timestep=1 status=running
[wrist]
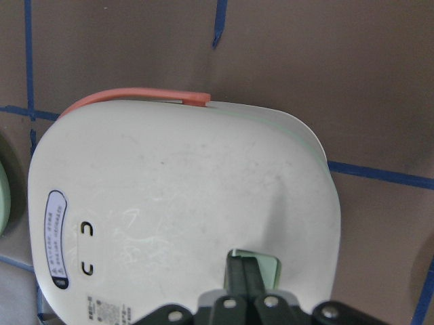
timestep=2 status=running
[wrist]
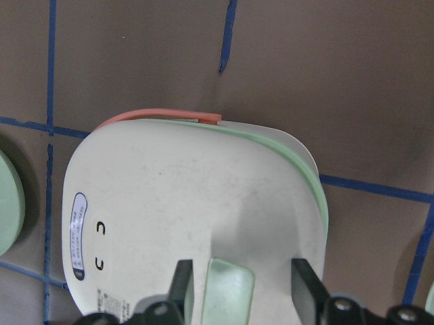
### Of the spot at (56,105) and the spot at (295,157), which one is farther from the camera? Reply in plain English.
The spot at (56,105) is farther.

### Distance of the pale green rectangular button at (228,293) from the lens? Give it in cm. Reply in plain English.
18.7 centimeters or so.

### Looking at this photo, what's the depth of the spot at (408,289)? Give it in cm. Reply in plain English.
It's 33.8 centimeters away.

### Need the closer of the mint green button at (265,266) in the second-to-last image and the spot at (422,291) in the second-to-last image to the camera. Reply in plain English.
The mint green button at (265,266) in the second-to-last image, by the look of it.

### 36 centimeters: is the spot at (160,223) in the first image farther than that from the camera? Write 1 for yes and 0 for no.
0

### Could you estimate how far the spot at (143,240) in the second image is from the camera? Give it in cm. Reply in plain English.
20.3 centimeters from the camera.

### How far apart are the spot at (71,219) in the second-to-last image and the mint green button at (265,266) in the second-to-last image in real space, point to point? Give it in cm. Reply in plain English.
Looks like 11.0 centimeters.

